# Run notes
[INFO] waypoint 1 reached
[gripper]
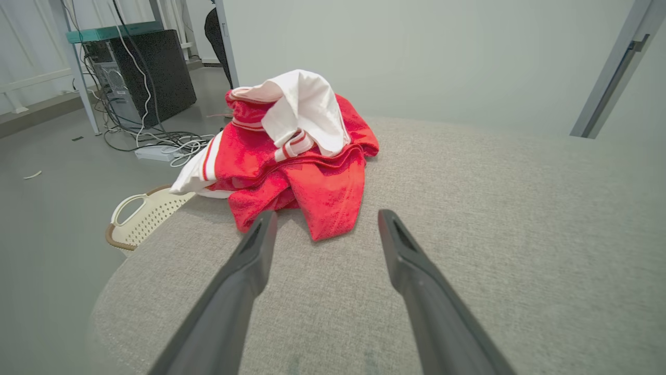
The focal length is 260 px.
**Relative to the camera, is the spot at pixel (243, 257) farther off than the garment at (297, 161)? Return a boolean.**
False

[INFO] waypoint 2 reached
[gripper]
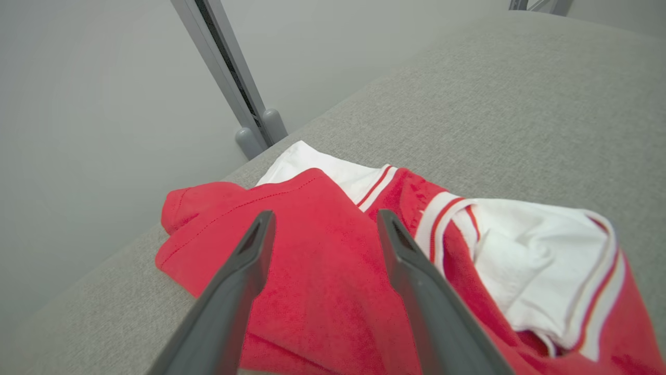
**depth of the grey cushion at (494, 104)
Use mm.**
Approx. 275mm

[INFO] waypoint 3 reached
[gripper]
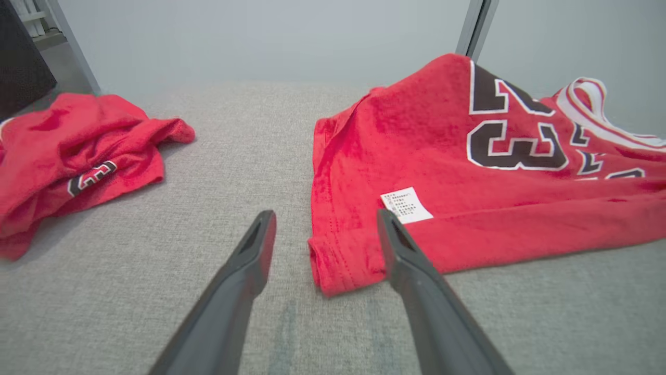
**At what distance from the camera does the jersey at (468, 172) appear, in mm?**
Approx. 202mm

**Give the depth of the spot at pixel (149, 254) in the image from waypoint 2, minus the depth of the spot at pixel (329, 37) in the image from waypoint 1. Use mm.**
-457mm

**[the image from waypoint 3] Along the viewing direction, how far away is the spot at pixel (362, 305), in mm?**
Approx. 144mm

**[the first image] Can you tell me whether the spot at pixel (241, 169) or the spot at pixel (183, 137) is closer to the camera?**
The spot at pixel (241, 169)

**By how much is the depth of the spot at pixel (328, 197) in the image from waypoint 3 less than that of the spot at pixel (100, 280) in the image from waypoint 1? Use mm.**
502mm

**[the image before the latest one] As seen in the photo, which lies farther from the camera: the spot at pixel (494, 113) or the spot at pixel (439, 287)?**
The spot at pixel (494, 113)

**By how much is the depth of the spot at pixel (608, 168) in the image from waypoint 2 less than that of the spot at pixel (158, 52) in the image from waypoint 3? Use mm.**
430mm

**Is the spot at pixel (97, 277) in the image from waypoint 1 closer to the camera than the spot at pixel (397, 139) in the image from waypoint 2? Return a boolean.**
False

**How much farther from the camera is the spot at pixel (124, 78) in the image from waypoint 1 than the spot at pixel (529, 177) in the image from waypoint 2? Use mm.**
1119mm

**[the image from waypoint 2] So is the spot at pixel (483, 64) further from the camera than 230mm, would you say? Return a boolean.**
True

